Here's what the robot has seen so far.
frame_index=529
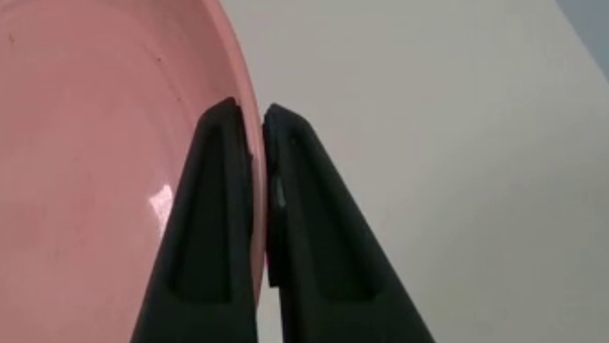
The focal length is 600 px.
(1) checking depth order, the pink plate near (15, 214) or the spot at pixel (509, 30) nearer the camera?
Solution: the pink plate near (15, 214)
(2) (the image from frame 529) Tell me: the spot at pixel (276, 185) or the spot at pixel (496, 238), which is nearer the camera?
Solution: the spot at pixel (276, 185)
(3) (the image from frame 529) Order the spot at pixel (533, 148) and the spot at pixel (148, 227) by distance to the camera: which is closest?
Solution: the spot at pixel (148, 227)
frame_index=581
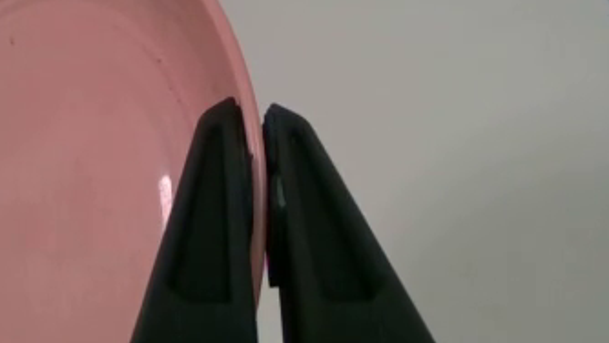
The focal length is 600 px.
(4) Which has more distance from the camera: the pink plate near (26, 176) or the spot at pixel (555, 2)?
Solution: the spot at pixel (555, 2)
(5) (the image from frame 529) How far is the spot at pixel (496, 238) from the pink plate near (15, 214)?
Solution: ~26.6cm
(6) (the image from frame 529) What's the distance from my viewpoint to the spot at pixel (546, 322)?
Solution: ~31.2cm
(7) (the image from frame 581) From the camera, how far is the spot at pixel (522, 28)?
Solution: ~42.1cm
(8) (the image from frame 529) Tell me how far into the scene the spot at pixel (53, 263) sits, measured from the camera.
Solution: ~14.9cm
